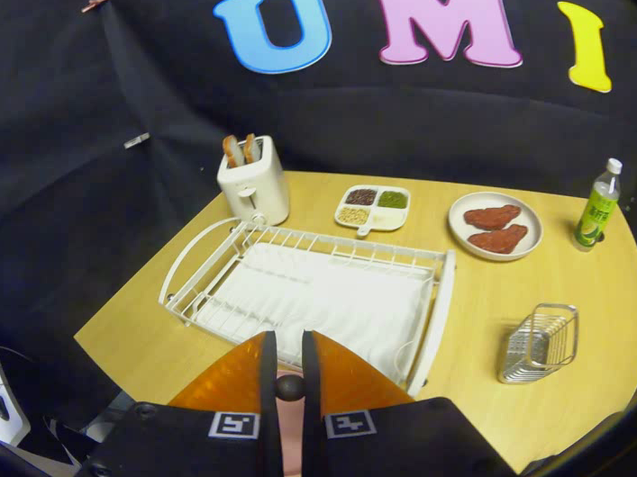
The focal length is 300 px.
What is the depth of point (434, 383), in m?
0.301
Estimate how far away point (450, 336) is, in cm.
35.8
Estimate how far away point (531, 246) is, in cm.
42.0
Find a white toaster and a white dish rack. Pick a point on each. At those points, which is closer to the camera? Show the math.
White toaster: pixel (254, 187), depth ≈ 58.5 cm
White dish rack: pixel (290, 282), depth ≈ 50.4 cm
Comparison: 50.4 < 58.5
Answer: white dish rack
